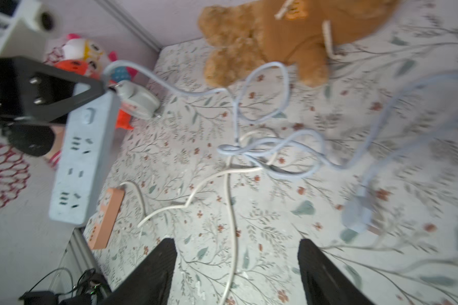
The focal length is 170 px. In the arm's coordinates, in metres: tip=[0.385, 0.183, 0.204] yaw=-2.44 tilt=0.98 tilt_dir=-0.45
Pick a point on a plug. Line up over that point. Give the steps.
Plug: at (356, 214)
Going straight down, the gripper lands at: (308, 238)
Gap right in the picture ≈ 0.064 m
Gap up in the picture ≈ 0.028 m
Picture right, in the arm's axes = (cos(yaw), sin(yaw)) = (cos(-2.44), sin(-2.44)) = (-0.764, -0.645)
Picture up, in the arm's axes = (-sin(yaw), cos(yaw)) = (0.645, -0.764)
Move = gap right * picture right + gap up * picture up = 0.064 * (-0.764, -0.645) + 0.028 * (0.645, -0.764) = (-0.031, -0.063) m
New position = tip + move = (0.385, 0.183) + (-0.031, -0.063) = (0.354, 0.120) m
Distance to move = sqrt((-0.031)^2 + (-0.063)^2) = 0.070 m
Already lined up (within 0.02 m)? 0.070 >= 0.02, so no
